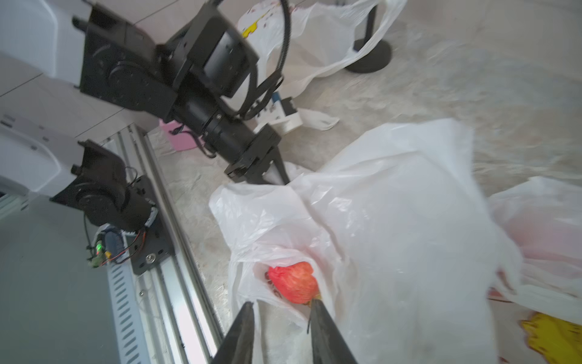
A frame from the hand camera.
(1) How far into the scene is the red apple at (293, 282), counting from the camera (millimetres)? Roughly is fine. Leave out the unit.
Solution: 219
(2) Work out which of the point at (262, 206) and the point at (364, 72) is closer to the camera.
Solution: point at (262, 206)
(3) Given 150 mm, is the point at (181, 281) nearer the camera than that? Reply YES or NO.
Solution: NO.
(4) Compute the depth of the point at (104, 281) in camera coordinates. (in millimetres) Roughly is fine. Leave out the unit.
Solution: 344
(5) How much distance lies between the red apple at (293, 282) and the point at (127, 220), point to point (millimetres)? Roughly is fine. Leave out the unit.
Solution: 274
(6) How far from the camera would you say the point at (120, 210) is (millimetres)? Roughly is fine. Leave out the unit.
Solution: 296
